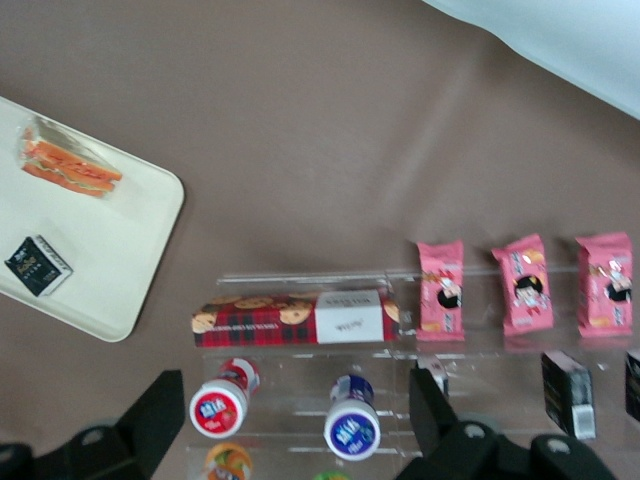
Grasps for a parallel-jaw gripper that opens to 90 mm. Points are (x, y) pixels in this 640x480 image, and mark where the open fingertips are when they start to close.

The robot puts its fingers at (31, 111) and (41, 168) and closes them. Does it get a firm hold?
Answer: No

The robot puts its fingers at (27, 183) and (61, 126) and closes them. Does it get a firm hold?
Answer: Yes

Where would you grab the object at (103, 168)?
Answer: [[26, 181], [65, 129]]

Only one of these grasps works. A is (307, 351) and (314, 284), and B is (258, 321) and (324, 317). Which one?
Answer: A

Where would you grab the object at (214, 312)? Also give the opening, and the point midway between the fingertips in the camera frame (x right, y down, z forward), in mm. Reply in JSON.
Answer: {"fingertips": [[283, 283], [293, 355]], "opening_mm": 89, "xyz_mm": [-43, 95, 465]}

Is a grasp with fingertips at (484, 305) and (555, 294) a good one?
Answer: Yes

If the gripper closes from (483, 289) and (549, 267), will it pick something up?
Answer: Yes

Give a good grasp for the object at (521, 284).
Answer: [[484, 297], [551, 279]]

